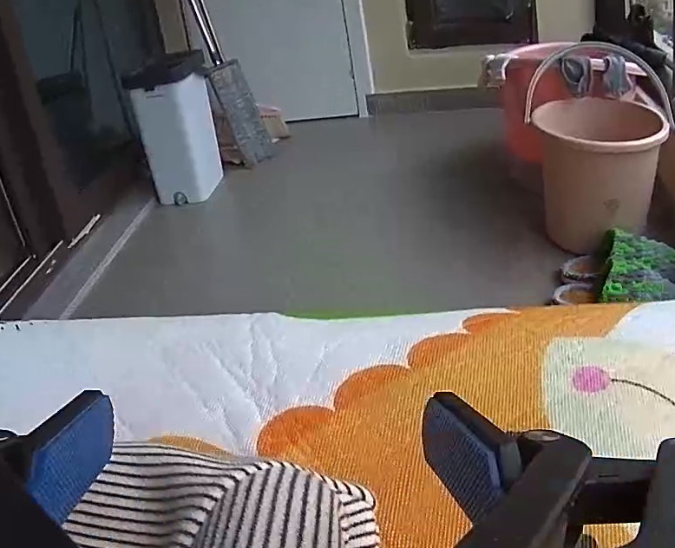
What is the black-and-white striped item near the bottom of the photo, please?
It is a piece of striped fabric, lying on the printed surface.
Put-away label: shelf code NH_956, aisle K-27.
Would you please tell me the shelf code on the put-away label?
The shelf code is NH_956.
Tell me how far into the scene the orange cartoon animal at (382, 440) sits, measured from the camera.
0.26 meters
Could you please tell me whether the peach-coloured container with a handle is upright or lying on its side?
It is standing upright.
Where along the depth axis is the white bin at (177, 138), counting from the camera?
1.66 meters
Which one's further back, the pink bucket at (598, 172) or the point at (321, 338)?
the pink bucket at (598, 172)
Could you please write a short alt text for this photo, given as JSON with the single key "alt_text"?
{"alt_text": "A gripper with two blue-padded jaws above a striped cloth on a colourful cartoon-print surface, with a grey floor and containers beyond."}
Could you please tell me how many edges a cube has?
A cube has twelve edges.
